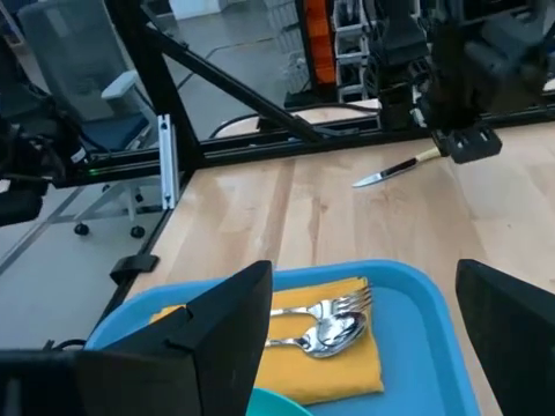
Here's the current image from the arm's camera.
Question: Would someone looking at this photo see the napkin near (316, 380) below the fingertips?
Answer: Yes.

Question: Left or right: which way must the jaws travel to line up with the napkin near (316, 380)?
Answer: I'd say left.

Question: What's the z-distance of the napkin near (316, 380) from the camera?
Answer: It's about 31.1 cm away.

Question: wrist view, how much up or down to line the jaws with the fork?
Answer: You need 15.3 cm down.

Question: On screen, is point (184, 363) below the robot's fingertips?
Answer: Yes.

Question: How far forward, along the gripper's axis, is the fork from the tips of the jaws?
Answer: Estimated 20.7 cm.

